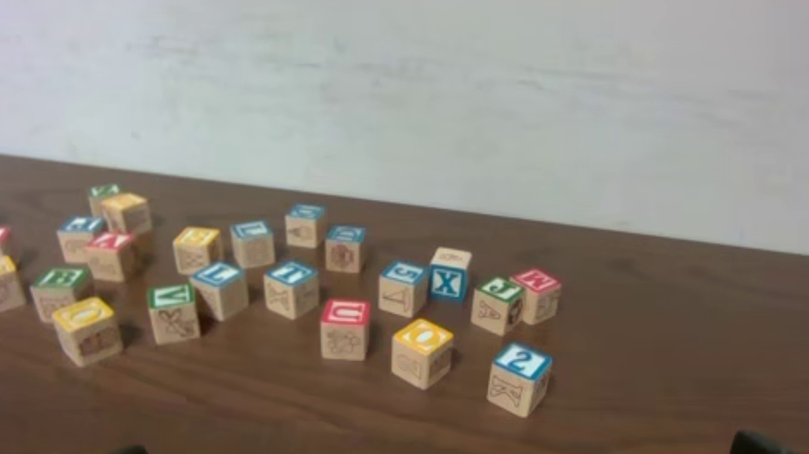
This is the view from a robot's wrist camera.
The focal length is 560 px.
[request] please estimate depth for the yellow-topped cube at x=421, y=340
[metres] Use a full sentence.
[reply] Measured from the camera, the yellow-topped cube at x=421, y=340 is 0.363 metres away.
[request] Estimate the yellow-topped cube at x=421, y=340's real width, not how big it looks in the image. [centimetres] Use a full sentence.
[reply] A gripper closing on the yellow-topped cube at x=421, y=340 needs an opening of about 3.8 centimetres.
